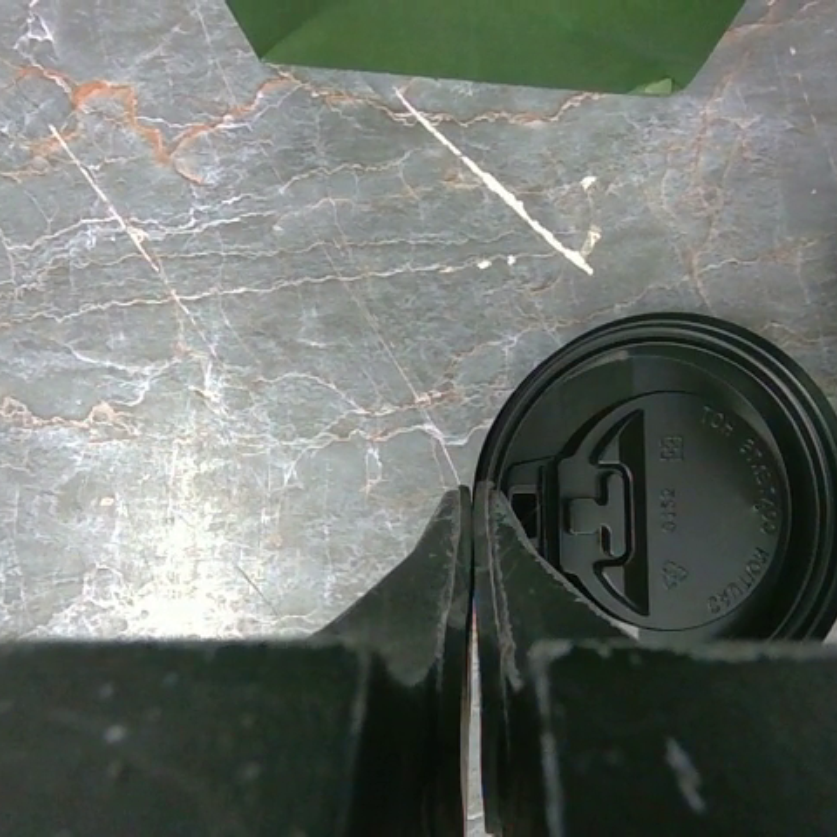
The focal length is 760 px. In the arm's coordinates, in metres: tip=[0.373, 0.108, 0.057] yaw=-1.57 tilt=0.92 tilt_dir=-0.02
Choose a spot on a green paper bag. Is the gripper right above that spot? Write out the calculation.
Green paper bag: pixel (581, 44)
Spot straight below the gripper: (471, 492)
Error right in the picture ≈ 0.025 m
Error up in the picture ≈ 0.105 m
Picture right, in the arm's axes = (cos(yaw), sin(yaw)) = (cos(-1.57), sin(-1.57)) = (0.001, -1.000)
Picture up, in the arm's axes = (-sin(yaw), cos(yaw)) = (1.000, 0.001)
Move = error right × picture right + error up × picture up = 0.025 × (0.001, -1.000) + 0.105 × (1.000, 0.001) = (0.105, -0.025) m
Target = tip + move = (0.373, 0.108) + (0.105, -0.025) = (0.478, 0.083) m
Distance to move = √(0.105² + (-0.025)²) = 0.108 m
Lined up (within 0.02 m)? 0.108 ≥ 0.02, so no
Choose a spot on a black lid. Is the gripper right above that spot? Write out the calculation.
Black lid: pixel (668, 462)
Spot straight below the gripper: (471, 492)
Error right in the picture ≈ 0.046 m
Error up in the picture ≈ 0.008 m
Picture right, in the arm's axes = (cos(yaw), sin(yaw)) = (cos(-1.57), sin(-1.57)) = (0.001, -1.000)
Picture up, in the arm's axes = (-sin(yaw), cos(yaw)) = (1.000, 0.001)
Move = error right × picture right + error up × picture up = 0.046 × (0.001, -1.000) + 0.008 × (1.000, 0.001) = (0.008, -0.046) m
Target = tip + move = (0.373, 0.108) + (0.008, -0.046) = (0.381, 0.062) m
Distance to move = √(0.008² + (-0.046)²) = 0.047 m
Lined up (within 0.02 m)? 0.047 ≥ 0.02, so no
